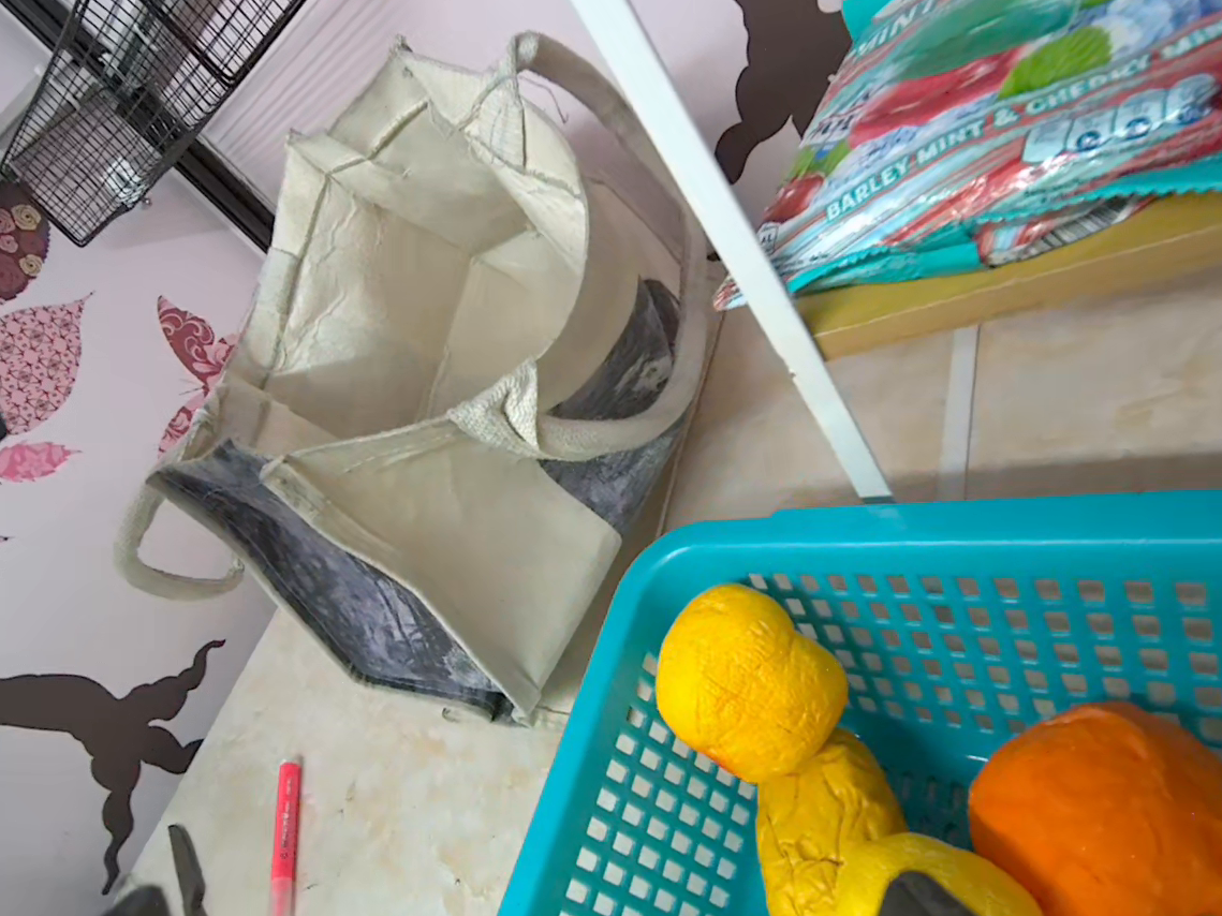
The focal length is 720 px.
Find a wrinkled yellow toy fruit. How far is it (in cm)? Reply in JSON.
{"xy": [752, 691], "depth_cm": 24.7}
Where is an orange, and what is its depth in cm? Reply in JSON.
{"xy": [1117, 816], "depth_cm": 19.3}
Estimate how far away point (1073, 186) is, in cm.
16.2
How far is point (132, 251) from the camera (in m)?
0.77
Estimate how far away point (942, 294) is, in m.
0.20
